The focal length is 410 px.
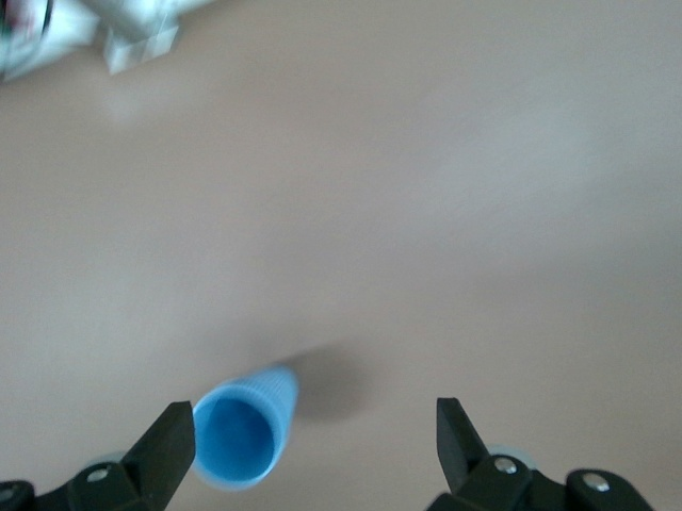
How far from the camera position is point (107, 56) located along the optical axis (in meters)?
0.474

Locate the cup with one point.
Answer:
(244, 428)

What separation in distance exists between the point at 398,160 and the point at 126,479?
0.399m

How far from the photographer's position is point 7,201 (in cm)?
49.0

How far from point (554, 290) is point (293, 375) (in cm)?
30.0

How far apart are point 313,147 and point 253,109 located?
8.2 centimetres

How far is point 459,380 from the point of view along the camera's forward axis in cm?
45.0

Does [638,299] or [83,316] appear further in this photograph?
[83,316]

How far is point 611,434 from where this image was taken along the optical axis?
1.436 ft

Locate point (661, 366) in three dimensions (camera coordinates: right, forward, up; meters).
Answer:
(0.335, 0.431, -0.116)

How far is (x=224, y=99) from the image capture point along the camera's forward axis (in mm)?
464

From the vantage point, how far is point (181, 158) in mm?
470

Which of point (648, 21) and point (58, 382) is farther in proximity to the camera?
point (58, 382)

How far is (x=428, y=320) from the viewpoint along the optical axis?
0.451 metres

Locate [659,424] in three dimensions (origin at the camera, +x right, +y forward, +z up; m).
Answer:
(0.334, 0.433, -0.177)

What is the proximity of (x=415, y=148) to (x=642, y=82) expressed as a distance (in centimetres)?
24.3

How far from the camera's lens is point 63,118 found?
481mm
